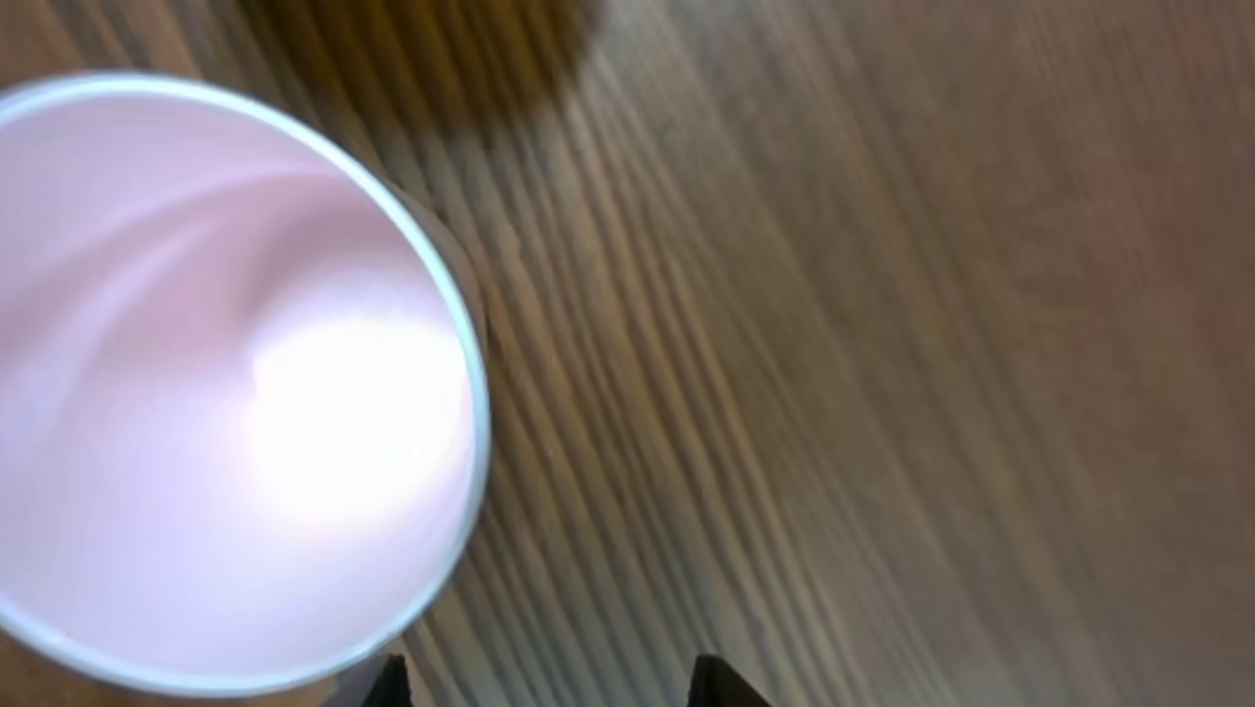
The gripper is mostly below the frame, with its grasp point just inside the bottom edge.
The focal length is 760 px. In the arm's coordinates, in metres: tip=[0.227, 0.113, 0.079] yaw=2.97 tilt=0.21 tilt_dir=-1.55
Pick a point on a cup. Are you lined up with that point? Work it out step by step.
Cup: pixel (165, 366)
Spot straight below the gripper: (565, 474)
Gap right in the picture ≈ -0.077 m
Gap up in the picture ≈ 0.030 m
Picture right, in the arm's axes = (cos(yaw), sin(yaw)) = (cos(2.97), sin(2.97)) = (-0.985, 0.171)
Picture up, in the arm's axes = (-sin(yaw), cos(yaw)) = (-0.171, -0.985)
Move = gap right * picture right + gap up * picture up = -0.077 * (-0.985, 0.171) + 0.030 * (-0.171, -0.985) = (0.071, -0.043) m
Target = tip + move = (0.227, 0.113) + (0.071, -0.043) = (0.298, 0.070) m
Distance to move = sqrt(0.071^2 + (-0.043)^2) = 0.083 m
Lined up (within 0.02 m)? 0.083 >= 0.02, so no
